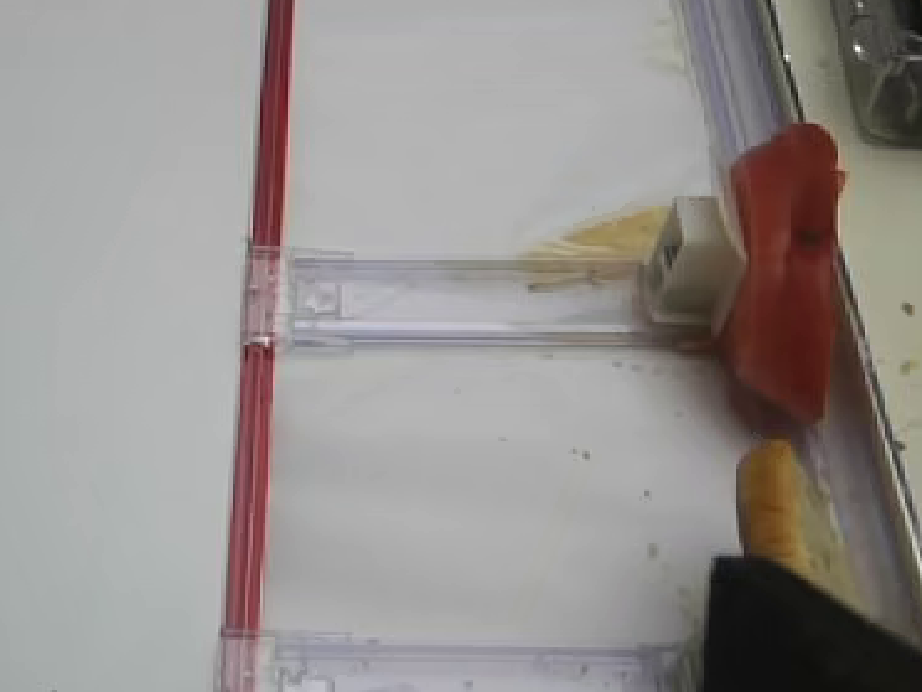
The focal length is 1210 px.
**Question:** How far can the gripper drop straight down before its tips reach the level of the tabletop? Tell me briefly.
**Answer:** The fingertips are 0.214 m off the tabletop.

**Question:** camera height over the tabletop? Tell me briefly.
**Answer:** The lens's height over the tabletop is 0.330 m.

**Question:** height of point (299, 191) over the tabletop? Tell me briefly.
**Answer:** Point (299, 191) is 0.000 m above the tabletop.

